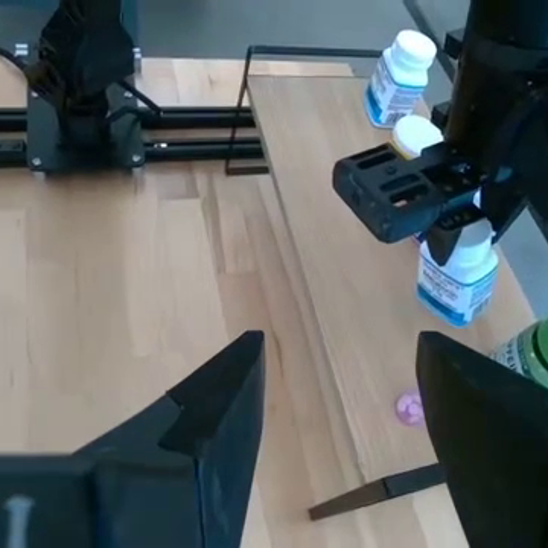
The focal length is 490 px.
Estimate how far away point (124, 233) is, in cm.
54.5
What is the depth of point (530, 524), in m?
0.063
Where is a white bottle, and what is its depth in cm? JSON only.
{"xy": [401, 76], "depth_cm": 46.6}
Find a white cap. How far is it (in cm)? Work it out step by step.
Location: (414, 47)
Opposite edges: (394, 40), (432, 60)
Size in pixels = √((432 - 394)² + (60 - 40)²) = 43 px
True size ≈ 4.2 cm
Depth = focal length · true size / size in pixels = 490 · 4.2 / 43 = 47.9 cm
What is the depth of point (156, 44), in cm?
186.3
